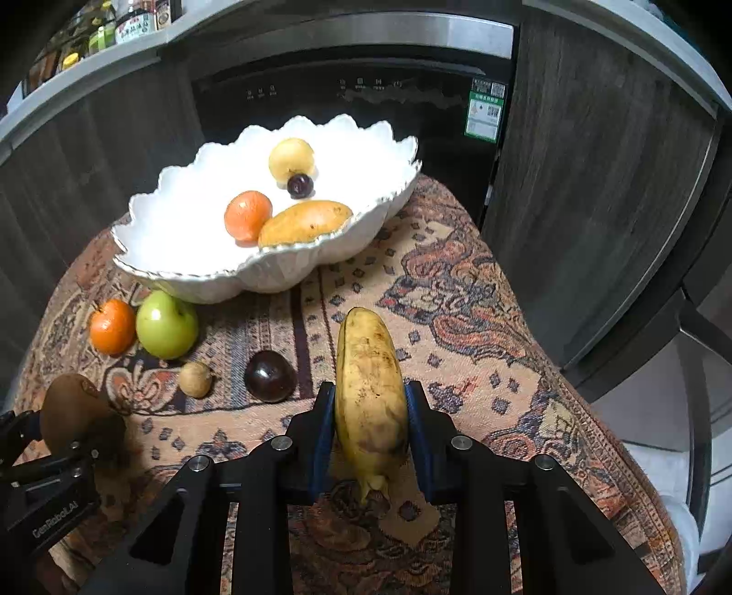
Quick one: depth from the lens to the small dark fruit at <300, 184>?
25.6cm

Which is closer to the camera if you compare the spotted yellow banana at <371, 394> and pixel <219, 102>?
the spotted yellow banana at <371, 394>

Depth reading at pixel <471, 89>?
25.4cm

